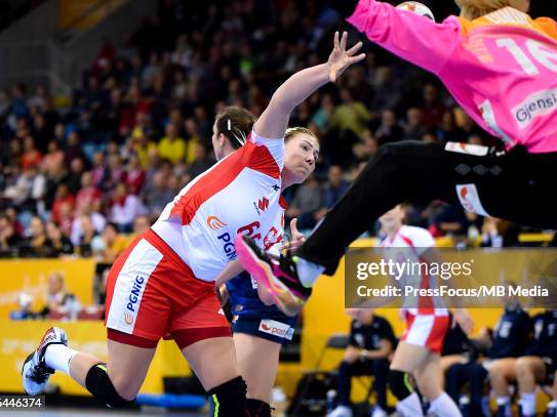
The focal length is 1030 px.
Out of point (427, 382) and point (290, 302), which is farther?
point (427, 382)

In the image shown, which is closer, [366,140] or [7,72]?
[366,140]

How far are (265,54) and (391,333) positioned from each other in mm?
9422

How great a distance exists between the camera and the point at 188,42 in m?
21.5

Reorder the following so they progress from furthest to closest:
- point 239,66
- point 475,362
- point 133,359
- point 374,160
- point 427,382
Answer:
point 239,66 → point 475,362 → point 427,382 → point 133,359 → point 374,160

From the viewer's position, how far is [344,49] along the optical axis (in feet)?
16.0

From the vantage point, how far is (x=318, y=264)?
430cm

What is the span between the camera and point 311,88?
16.1 feet

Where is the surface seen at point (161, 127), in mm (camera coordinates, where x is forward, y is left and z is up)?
(19365, 2195, 1521)

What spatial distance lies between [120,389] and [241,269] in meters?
1.04

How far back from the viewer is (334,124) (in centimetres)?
1601

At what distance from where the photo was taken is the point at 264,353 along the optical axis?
636 centimetres

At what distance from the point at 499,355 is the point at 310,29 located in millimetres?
10095

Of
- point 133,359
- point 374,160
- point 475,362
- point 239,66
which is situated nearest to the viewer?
point 374,160

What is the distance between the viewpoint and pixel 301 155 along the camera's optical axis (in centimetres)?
630

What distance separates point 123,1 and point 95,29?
1.25 metres

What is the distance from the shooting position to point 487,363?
10.3 metres

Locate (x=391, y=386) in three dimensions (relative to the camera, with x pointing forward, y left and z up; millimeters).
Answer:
(8734, -957, -1514)

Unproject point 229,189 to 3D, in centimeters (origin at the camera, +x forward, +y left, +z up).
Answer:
(559, 27, 11)

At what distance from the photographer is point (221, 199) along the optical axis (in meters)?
5.58

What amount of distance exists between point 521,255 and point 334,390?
3129mm

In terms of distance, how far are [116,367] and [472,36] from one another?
2.67 meters

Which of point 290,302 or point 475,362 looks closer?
point 290,302
